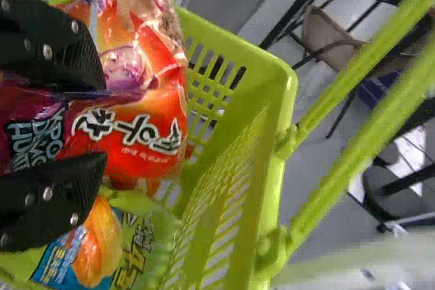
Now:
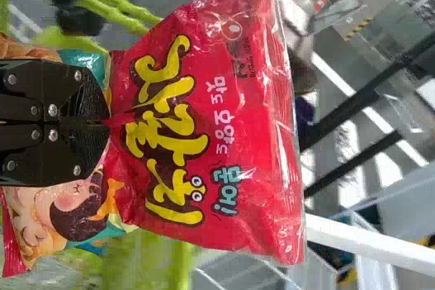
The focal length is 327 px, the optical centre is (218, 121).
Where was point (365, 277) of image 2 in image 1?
out of view
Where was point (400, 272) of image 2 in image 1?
out of view
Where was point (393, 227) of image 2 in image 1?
out of view
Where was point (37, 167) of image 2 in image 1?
on the gripper
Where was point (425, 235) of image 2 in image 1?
out of view
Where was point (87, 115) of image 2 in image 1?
on the gripper
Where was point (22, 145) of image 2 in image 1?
on the gripper
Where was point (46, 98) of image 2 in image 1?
on the gripper
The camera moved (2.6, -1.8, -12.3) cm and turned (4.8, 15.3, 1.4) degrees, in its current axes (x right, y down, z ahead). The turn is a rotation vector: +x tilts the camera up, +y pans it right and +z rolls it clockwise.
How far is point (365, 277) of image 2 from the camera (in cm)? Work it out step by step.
Match in image 1: out of view, so can't triangulate
Estimated depth ≈ 137.9 cm
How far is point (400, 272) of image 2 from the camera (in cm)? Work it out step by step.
Match in image 1: out of view, so can't triangulate
Estimated depth ≈ 163.7 cm
